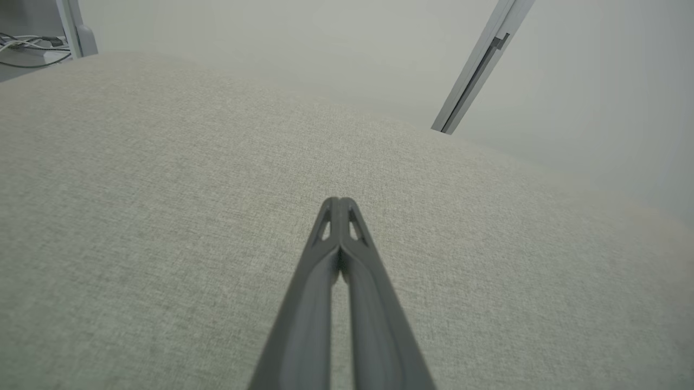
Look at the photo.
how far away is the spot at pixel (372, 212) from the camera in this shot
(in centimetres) 22.5
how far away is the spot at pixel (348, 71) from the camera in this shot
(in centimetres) 66.7
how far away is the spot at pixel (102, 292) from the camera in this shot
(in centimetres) 13.6
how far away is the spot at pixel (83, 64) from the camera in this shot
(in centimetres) 31.3
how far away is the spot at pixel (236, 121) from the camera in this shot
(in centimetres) 28.2
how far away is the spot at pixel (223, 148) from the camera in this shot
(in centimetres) 24.2
